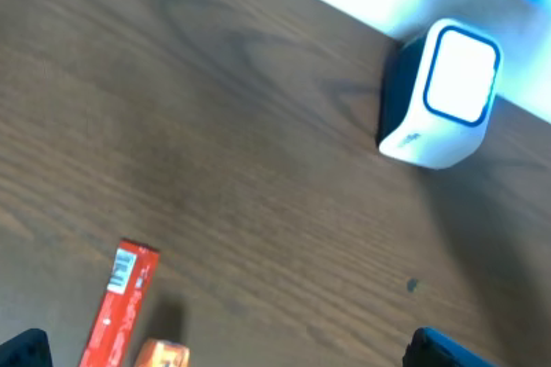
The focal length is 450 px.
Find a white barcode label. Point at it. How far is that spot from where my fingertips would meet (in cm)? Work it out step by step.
Where the fingertips would meet: at (217, 351), depth: about 9.5 cm
White barcode label: at (125, 257), depth: about 35.4 cm
Forward = object depth - fingertip depth = 35.4 - 9.5 = 25.9 cm
Right of the fingertips: about -7.5 cm
Down from the fingertips: about 1.7 cm
Total distance = sqrt(forward^2 + right^2 + down^2) = sqrt(25.9^2 + (-7.5)^2 + 1.7^2) = 27.0 cm
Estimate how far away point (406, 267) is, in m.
0.44
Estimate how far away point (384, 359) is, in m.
0.41
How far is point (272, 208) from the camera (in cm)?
41.1
